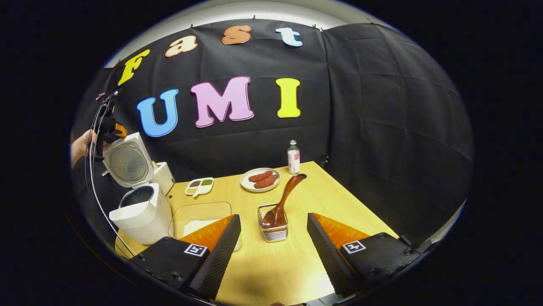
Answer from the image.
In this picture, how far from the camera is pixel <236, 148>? 82.8 cm
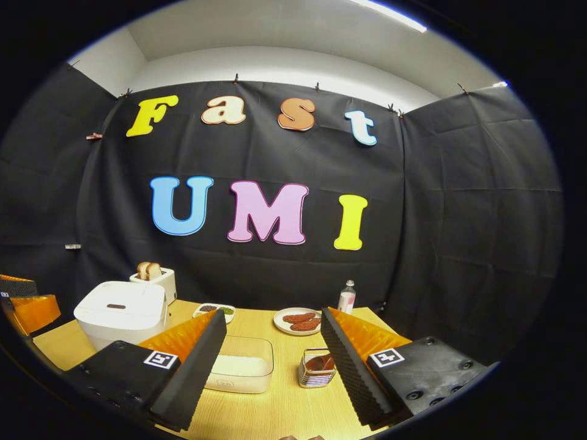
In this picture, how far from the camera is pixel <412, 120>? 105.6 cm
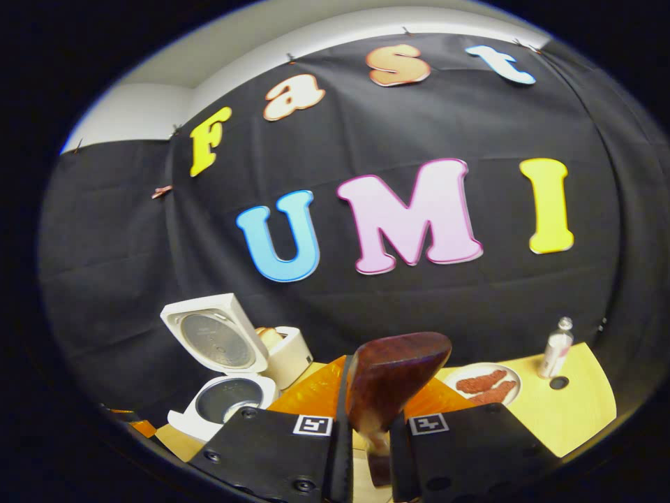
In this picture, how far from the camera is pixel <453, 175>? 50.5 cm
